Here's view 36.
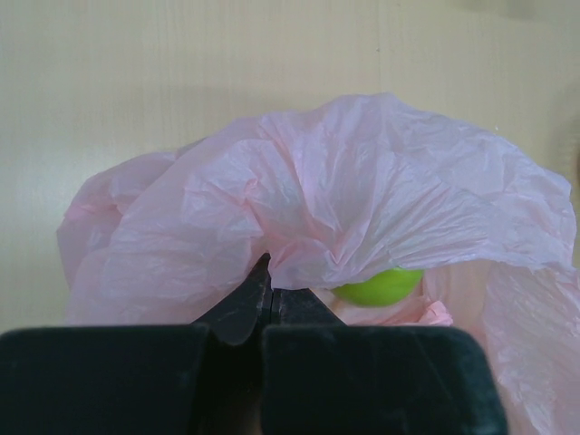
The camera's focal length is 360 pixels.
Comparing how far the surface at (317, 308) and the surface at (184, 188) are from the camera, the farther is the surface at (184, 188).
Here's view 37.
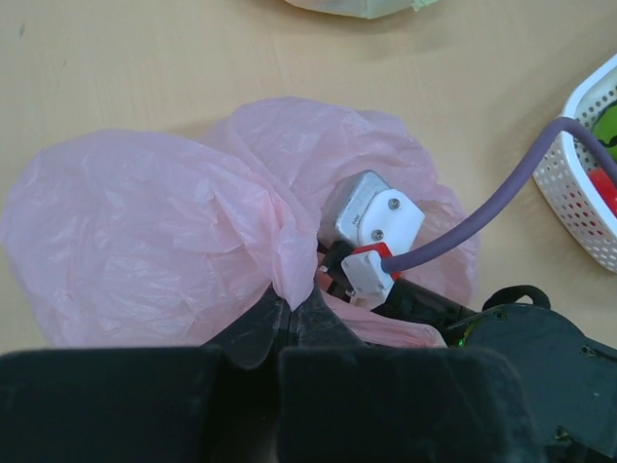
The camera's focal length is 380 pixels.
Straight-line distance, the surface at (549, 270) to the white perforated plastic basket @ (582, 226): 59 mm.
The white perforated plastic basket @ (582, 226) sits 389 mm from the camera.
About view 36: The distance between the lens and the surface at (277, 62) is 294 mm.
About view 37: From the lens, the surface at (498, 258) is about 415 mm away.
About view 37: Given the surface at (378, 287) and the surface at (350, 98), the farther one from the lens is the surface at (350, 98).
